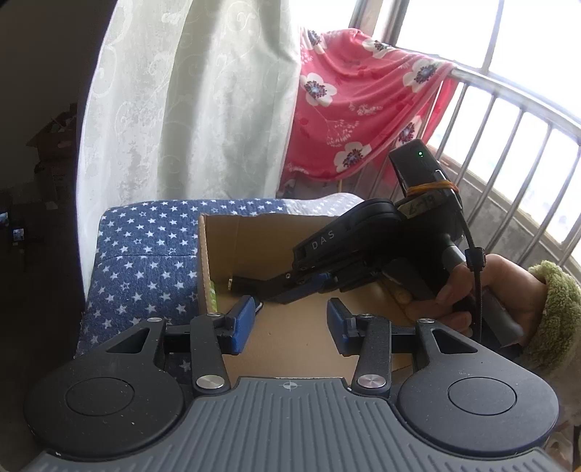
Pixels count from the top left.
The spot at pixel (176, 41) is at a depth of 35 centimeters.
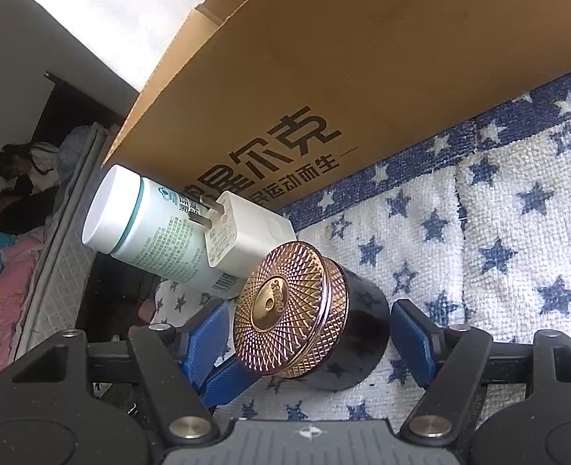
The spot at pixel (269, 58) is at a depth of 16 centimeters.
